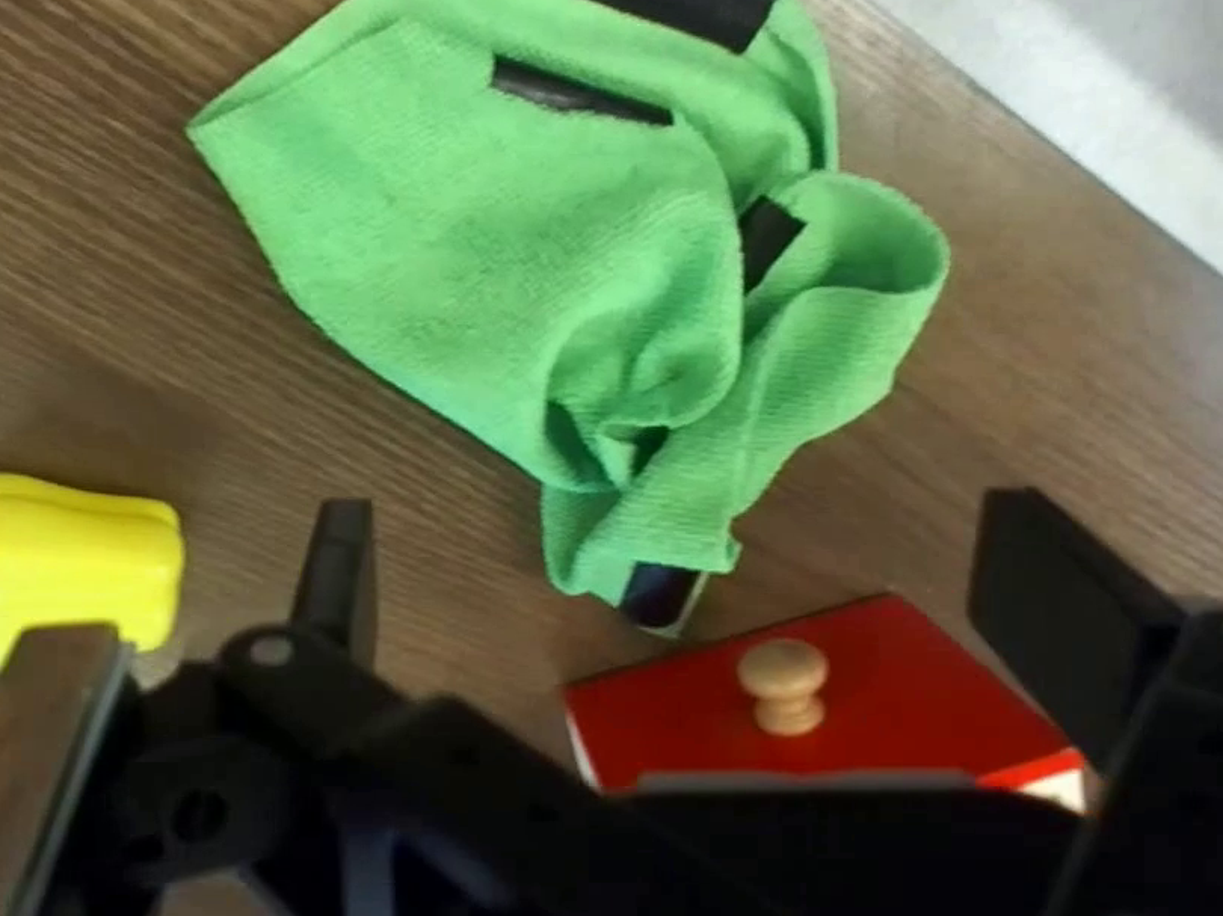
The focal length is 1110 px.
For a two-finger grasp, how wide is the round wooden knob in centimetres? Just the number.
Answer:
2.1
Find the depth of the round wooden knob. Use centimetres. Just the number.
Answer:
30.8
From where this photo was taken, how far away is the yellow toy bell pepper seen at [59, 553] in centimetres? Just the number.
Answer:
28.3
